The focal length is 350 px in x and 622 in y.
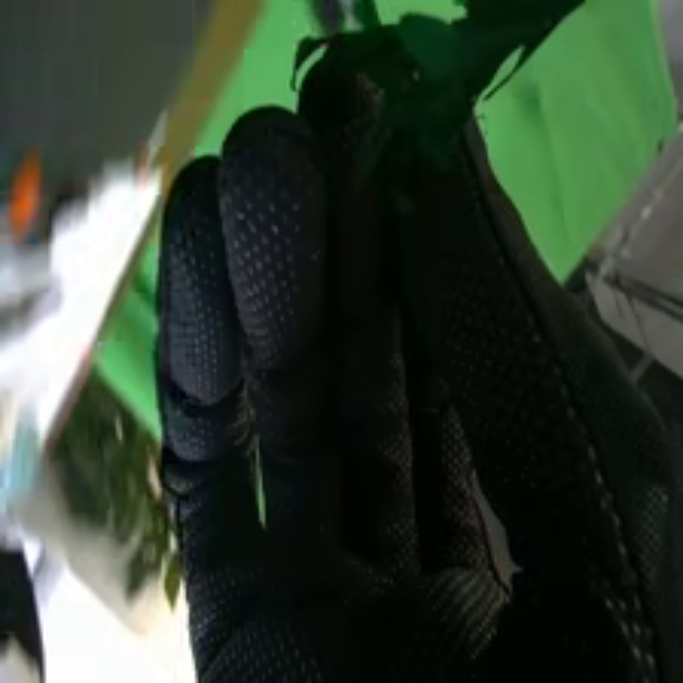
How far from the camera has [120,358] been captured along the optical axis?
1.318 m

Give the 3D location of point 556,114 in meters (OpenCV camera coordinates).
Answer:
(0.764, -0.456, 1.231)

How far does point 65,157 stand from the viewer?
20.3 centimetres

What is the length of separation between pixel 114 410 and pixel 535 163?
2.860 metres

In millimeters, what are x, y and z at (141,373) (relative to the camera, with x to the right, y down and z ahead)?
(-795, 76, 1341)

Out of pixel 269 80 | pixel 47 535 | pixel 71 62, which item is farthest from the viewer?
pixel 47 535

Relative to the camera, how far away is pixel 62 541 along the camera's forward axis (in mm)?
2481

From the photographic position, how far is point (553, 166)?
1263 millimetres

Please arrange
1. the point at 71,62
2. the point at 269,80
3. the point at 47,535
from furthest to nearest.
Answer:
the point at 47,535 > the point at 269,80 > the point at 71,62

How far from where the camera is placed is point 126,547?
2681mm

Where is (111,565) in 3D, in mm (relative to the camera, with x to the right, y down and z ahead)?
(-1825, 997, 2668)

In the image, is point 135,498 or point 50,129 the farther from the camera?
point 135,498

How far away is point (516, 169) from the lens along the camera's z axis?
1.252 metres

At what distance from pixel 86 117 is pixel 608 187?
5.311ft

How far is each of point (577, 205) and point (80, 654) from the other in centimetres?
354.7

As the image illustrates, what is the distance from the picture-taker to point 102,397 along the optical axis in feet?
8.402

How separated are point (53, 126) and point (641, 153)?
1.739 meters

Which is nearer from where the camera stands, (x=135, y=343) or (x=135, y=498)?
(x=135, y=343)

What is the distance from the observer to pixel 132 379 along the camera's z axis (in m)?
1.336

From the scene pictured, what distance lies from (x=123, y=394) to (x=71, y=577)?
1.863m

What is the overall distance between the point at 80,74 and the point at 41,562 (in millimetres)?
3001

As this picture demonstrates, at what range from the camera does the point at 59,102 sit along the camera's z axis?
178mm

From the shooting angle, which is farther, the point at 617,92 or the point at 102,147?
the point at 617,92
